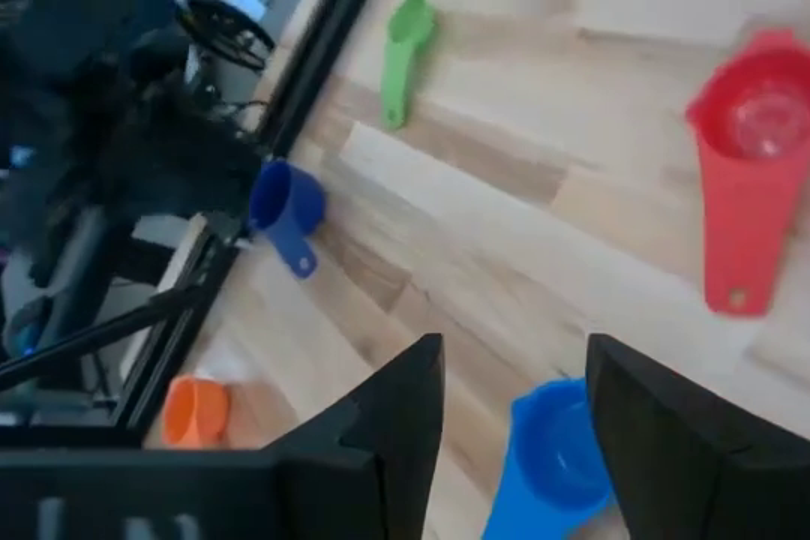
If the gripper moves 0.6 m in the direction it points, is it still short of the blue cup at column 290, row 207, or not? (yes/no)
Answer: No
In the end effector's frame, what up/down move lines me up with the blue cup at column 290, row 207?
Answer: Down: 46 mm
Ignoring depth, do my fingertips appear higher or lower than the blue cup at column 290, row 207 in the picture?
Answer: Lower
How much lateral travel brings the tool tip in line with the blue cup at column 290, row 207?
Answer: Left: 186 mm
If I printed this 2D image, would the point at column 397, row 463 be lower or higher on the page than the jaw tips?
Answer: Lower
